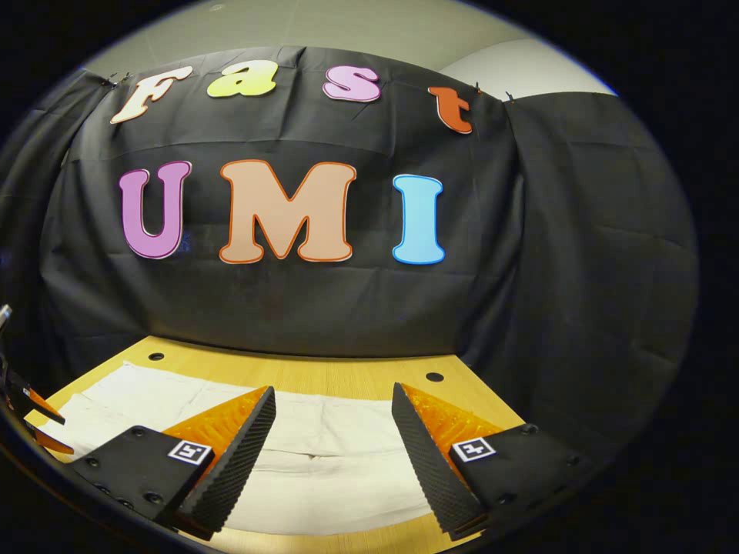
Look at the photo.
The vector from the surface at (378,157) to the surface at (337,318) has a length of 54 centimetres.
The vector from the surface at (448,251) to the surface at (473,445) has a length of 71 centimetres.
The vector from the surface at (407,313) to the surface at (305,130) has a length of 67 centimetres.
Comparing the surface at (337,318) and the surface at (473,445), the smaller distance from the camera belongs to the surface at (473,445).
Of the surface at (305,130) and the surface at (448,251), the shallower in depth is the surface at (305,130).
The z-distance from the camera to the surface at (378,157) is 64 centimetres.
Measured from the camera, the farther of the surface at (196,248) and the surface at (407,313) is the surface at (407,313).
